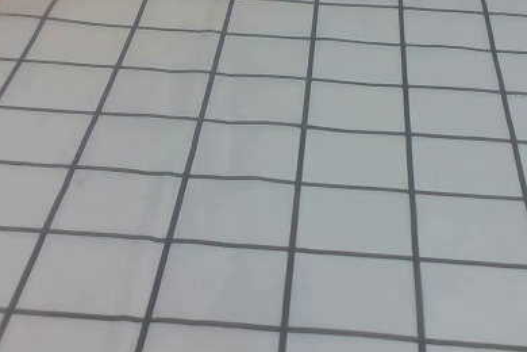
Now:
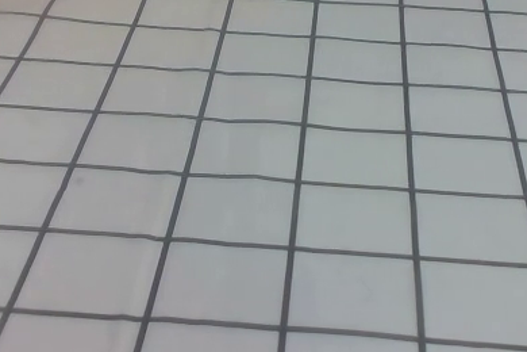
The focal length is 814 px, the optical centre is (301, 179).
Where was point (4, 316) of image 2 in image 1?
[6, 316]
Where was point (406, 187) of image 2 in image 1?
[406, 189]
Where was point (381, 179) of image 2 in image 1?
[381, 181]
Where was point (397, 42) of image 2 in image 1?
[397, 44]
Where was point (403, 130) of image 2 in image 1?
[403, 132]
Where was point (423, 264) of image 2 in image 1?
[423, 265]
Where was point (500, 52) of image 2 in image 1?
[500, 53]
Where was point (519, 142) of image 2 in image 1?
[518, 144]
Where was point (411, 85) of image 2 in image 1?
[411, 87]
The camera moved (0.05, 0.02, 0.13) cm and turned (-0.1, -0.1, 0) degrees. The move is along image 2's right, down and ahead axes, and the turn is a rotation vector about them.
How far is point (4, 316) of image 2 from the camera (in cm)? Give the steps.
In image 1: (6, 316)
Lens distortion: small
With the camera's turn undone = (6, 316) rotated by (0.1, 0.1, 0) degrees = (8, 314)
Disparity in x = 8 - 4 = 4 px, too small to triangulate
Depth ≈ 28.2 cm
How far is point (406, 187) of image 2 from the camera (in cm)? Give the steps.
In image 1: (406, 189)
Lens distortion: small
With the camera's turn undone = (406, 189) rotated by (0.1, 0.1, 0) degrees = (407, 188)
Disparity in x = 407 - 406 = 1 px, too small to triangulate
Depth ≈ 34.0 cm
